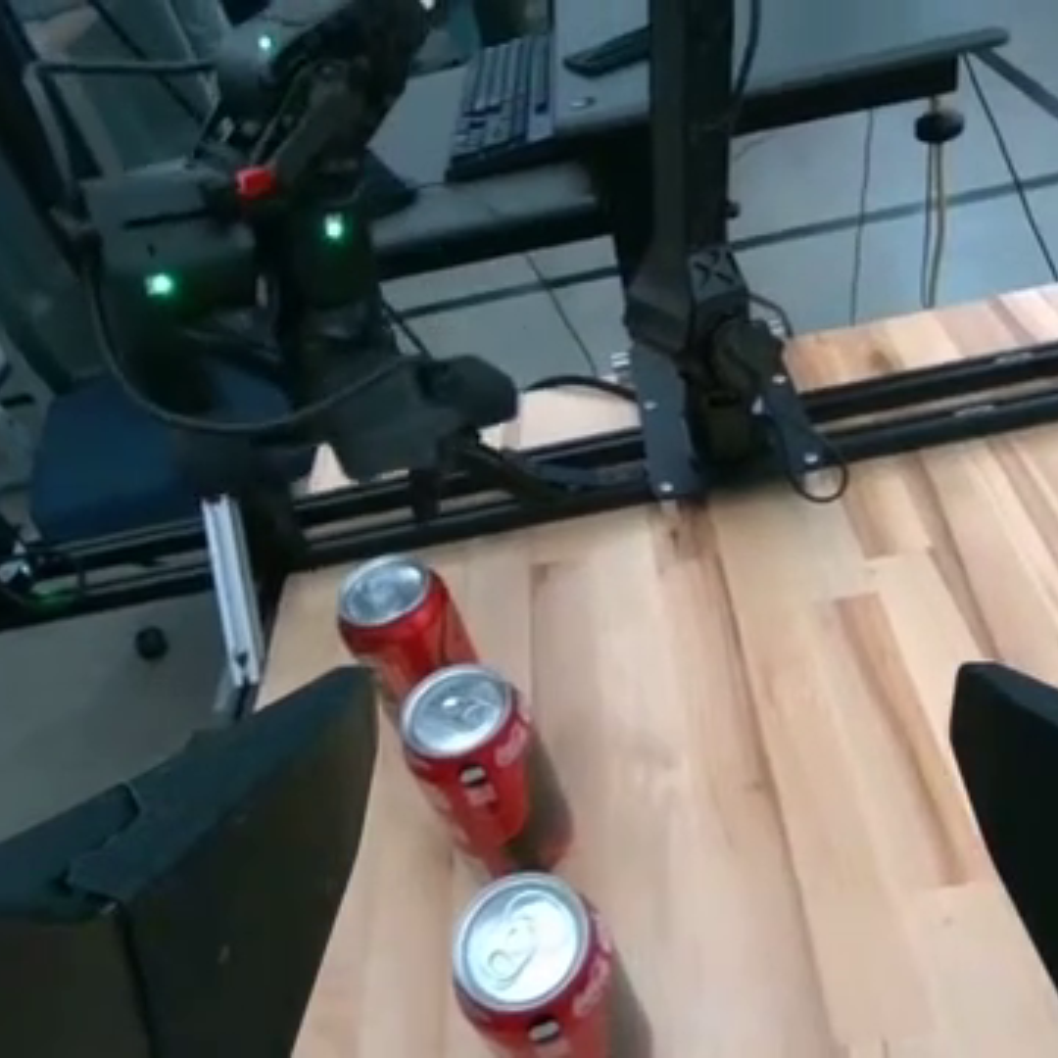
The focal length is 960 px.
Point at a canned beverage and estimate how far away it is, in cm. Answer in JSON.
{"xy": [545, 988], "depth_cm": 35.2}
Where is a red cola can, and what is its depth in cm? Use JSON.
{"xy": [401, 621], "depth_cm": 51.8}
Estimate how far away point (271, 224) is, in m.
0.441
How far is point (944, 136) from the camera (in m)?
1.307
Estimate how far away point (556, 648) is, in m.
0.642
